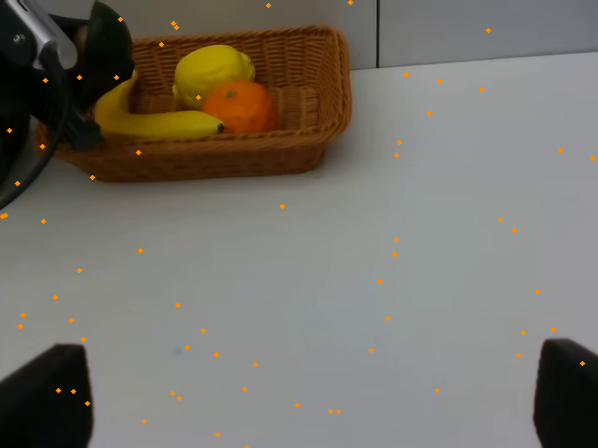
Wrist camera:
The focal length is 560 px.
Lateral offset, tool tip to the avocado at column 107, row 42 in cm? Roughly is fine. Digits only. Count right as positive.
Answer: -15
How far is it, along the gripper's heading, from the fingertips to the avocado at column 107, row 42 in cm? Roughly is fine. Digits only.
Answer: 37
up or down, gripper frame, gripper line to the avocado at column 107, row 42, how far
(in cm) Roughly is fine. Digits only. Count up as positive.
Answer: 4
